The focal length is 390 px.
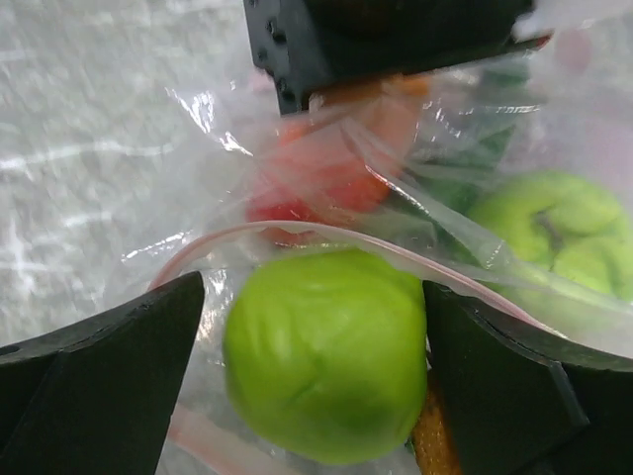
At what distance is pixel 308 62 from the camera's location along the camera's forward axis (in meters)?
0.129

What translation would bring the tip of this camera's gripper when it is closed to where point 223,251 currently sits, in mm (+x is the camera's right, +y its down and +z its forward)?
(-46, -10, 49)

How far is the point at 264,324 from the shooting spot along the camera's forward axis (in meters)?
0.119

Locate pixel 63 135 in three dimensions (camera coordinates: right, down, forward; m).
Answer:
(-0.154, -0.059, 0.228)

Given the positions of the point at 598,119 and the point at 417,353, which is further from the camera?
the point at 598,119

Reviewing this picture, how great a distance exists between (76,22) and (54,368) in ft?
0.895

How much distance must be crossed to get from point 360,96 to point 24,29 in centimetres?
24.0

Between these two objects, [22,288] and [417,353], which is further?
[22,288]

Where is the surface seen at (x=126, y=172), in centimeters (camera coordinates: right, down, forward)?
(-11.2, -3.5, 21.8)

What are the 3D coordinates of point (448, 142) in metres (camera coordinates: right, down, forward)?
(0.069, -0.051, 0.215)

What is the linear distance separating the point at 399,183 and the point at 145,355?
14.2 centimetres

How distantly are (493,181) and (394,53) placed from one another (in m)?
0.110

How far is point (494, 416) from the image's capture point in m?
0.084

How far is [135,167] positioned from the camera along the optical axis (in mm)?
219

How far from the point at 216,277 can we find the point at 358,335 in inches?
4.15

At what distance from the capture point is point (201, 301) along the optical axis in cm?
14.7

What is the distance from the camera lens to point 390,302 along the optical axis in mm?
123

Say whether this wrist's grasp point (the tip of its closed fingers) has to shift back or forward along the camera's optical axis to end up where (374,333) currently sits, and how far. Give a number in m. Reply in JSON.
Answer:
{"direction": "back", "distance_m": 0.035}

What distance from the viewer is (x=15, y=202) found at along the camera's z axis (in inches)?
8.48

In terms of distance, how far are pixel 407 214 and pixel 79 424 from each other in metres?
0.158

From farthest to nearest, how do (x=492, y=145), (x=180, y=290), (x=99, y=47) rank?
1. (x=99, y=47)
2. (x=492, y=145)
3. (x=180, y=290)

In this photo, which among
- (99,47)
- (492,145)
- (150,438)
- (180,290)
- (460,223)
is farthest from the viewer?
(99,47)

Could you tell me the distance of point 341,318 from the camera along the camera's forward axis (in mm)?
116

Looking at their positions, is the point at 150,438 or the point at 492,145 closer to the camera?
the point at 150,438

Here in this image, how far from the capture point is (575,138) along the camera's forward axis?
0.215 metres

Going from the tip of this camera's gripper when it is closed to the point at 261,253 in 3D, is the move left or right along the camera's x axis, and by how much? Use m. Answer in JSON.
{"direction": "left", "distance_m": 0.026}

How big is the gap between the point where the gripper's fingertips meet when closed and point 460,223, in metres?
0.082
